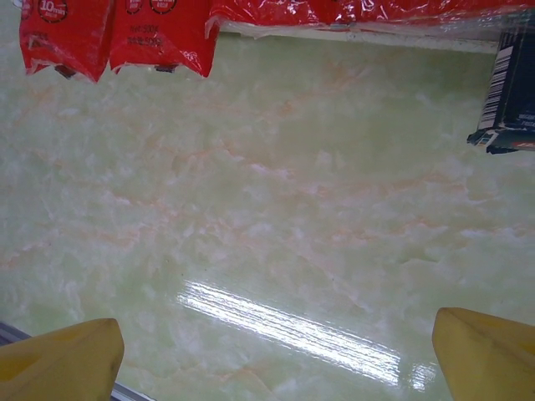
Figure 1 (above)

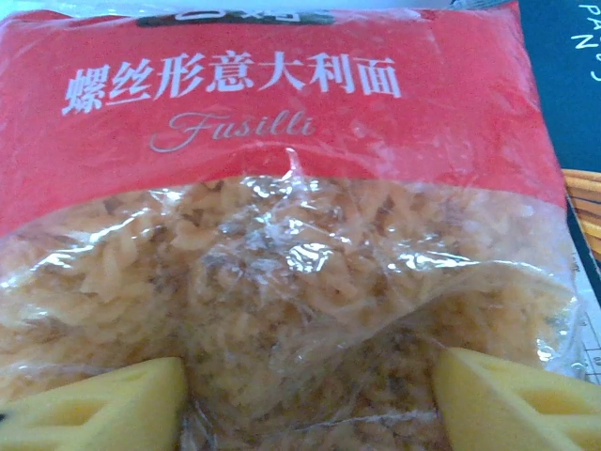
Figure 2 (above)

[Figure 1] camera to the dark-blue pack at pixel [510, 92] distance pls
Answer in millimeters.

About 150 millimeters

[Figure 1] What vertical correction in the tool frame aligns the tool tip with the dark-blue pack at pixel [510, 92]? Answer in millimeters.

Up 55 millimeters

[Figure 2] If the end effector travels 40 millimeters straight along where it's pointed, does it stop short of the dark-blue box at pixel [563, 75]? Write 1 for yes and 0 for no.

1

